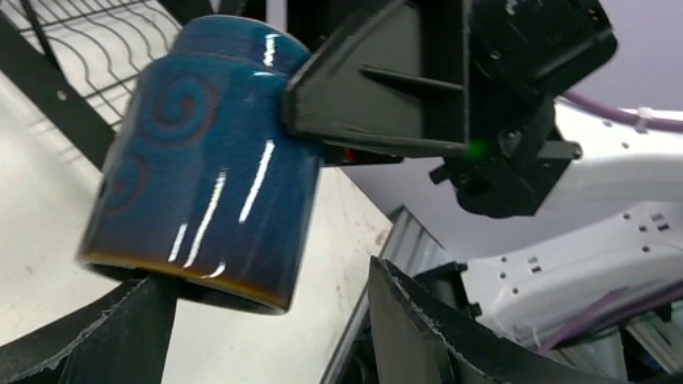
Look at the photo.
### Determine the physical width of the blue cup at pixel (202, 163). I need it in cm. A rough figure will do.
6 centimetres

### Find the distance between the blue cup at pixel (202, 163) and the camera. I need it in cm. A rough figure will do.
13 centimetres

